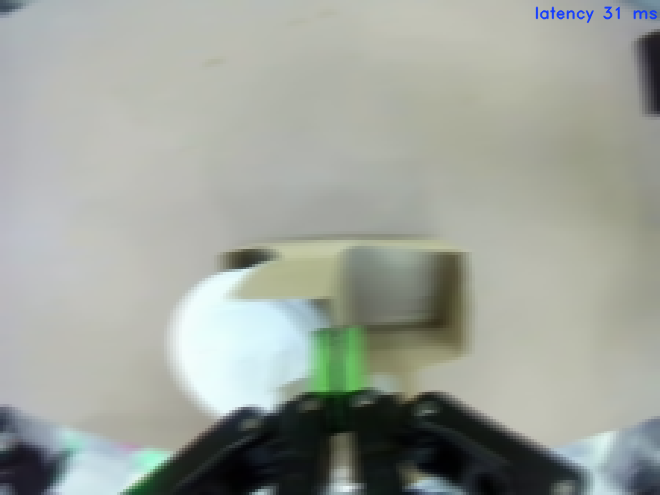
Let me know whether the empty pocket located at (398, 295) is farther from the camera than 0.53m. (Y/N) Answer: N
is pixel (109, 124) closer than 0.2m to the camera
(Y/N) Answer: N
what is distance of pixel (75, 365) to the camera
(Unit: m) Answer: 0.363m
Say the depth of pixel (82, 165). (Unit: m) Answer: 0.341m
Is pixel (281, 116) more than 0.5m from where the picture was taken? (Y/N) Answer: N
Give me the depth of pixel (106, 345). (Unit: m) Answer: 0.360m
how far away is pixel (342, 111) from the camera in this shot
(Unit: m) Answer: 0.335m
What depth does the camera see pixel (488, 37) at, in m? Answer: 0.325m
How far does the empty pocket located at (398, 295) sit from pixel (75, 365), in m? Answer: 0.383m
